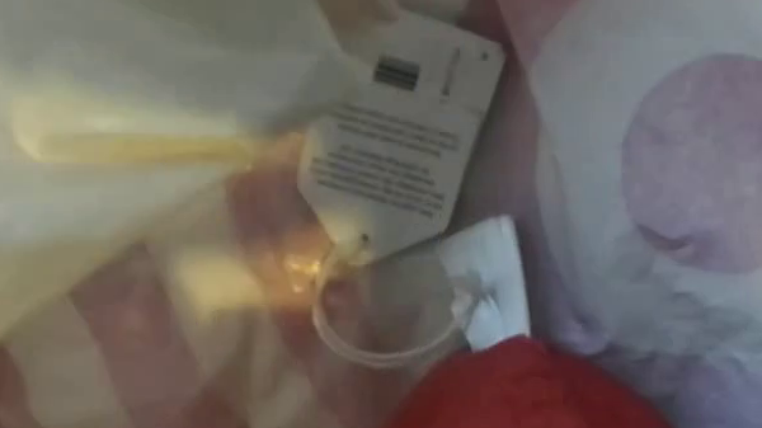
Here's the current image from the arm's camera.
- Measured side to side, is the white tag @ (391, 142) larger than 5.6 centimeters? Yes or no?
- no
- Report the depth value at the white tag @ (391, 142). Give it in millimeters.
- 192 millimeters
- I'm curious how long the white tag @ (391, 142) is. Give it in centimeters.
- 5.1 centimeters
